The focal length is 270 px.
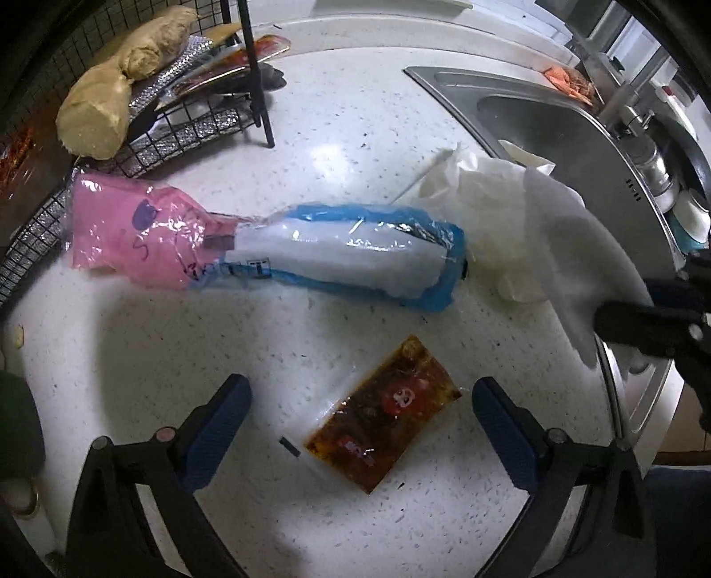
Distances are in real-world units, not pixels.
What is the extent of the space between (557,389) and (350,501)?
5.02 inches

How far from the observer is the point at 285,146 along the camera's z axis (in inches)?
5.61

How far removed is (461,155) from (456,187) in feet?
0.102

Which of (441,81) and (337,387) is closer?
(337,387)

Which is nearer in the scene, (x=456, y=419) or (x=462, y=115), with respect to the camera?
(x=456, y=419)

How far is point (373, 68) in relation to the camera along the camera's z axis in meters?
0.183

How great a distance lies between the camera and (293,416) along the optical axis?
0.343ft

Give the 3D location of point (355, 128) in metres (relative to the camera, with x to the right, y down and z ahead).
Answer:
(-0.002, -0.111, 0.153)

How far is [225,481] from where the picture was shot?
3.59 inches

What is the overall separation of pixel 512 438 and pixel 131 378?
0.168 meters

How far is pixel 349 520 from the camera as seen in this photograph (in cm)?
9.2

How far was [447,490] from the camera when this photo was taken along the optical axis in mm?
101

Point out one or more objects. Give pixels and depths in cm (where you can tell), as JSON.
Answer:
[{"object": "brown-red sauce sachet", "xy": [385, 416]}, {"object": "white speckled tabletop", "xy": [133, 356], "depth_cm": 10.0}, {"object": "speckled white countertop", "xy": [338, 147], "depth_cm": 14.6}]

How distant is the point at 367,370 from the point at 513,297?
0.086 meters

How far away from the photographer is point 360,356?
0.115m

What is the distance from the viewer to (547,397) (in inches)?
4.64

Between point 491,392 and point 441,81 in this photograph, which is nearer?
point 491,392

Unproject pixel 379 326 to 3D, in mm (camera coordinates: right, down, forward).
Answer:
(9, 13, 120)
